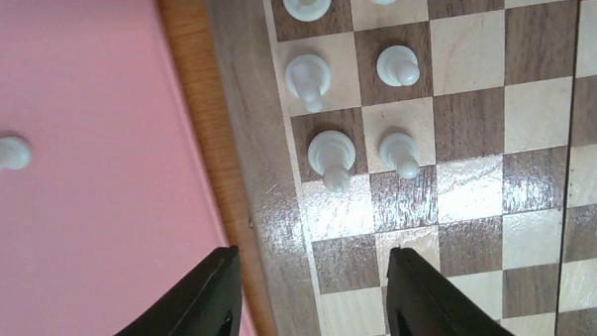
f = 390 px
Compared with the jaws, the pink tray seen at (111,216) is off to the left.
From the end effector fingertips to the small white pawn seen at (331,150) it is 6.7 cm.
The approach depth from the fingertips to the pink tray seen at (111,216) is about 8.8 cm.
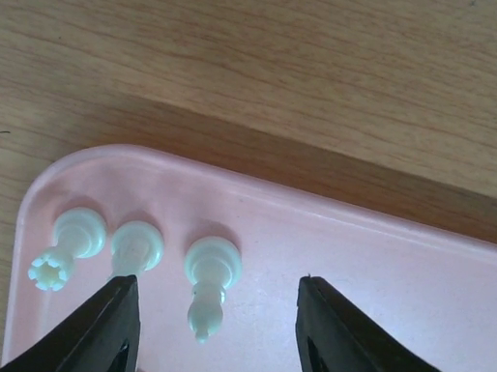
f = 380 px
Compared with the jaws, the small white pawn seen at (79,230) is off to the left.
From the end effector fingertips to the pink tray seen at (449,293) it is 9.0 cm.
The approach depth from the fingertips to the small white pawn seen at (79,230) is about 2.8 cm.
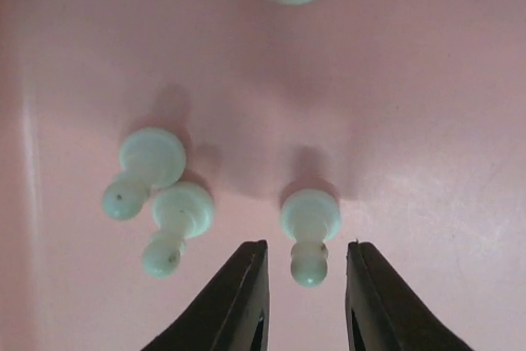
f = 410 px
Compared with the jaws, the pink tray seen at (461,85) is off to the right.
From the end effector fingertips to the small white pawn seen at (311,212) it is 1.4 cm.
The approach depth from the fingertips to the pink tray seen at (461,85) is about 1.7 cm.
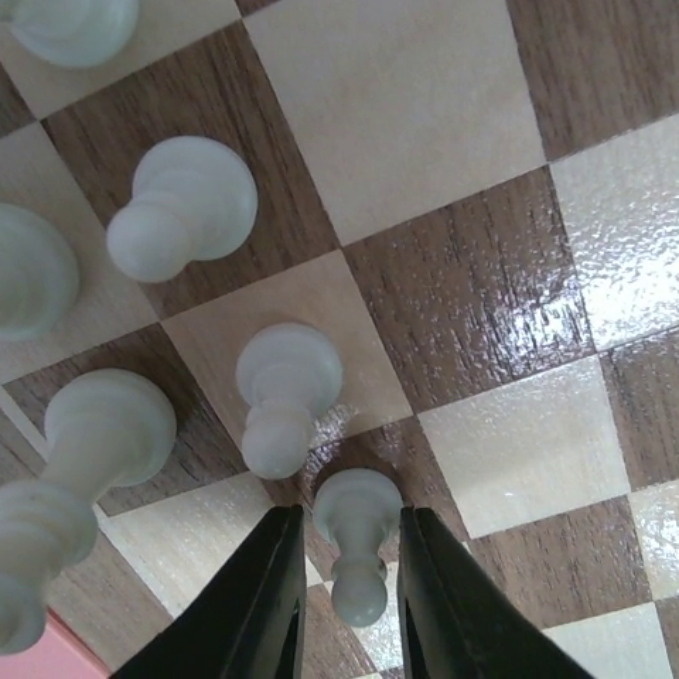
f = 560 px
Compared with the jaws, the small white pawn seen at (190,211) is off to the left.
